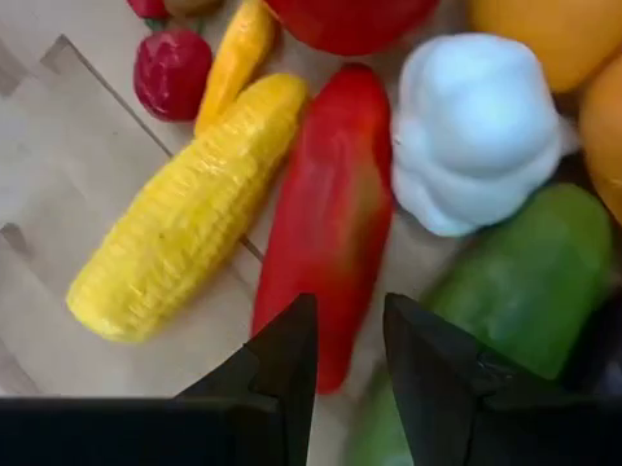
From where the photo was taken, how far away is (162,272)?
14.6cm

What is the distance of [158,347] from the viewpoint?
0.181 m

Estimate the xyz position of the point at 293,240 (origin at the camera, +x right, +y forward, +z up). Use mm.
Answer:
(-6, 140, -2)

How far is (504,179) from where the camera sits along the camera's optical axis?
4.48 inches

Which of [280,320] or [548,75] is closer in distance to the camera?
[280,320]

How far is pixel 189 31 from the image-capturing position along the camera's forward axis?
6.49 inches

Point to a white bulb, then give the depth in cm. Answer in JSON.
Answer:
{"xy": [473, 130], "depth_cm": 10.9}

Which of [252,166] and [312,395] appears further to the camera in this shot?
[252,166]

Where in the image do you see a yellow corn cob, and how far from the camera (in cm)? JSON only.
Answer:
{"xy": [187, 212], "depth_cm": 14.7}

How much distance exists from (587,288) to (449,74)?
0.247ft

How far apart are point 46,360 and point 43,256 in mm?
48

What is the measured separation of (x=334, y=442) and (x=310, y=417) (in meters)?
0.091

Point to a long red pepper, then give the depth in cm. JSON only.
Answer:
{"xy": [329, 221], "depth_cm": 13.9}

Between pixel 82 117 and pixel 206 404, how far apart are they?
0.195 m

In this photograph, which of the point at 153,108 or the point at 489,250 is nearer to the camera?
the point at 489,250

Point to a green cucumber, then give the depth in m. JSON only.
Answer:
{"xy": [517, 291], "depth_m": 0.124}

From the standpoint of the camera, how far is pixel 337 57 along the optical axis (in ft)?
0.558

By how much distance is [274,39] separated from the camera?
0.171 metres

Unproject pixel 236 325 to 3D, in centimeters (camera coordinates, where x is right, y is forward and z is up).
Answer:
(-3.1, 17.5, -3.9)

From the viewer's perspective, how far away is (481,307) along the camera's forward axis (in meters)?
0.125

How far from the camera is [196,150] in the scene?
0.149 metres
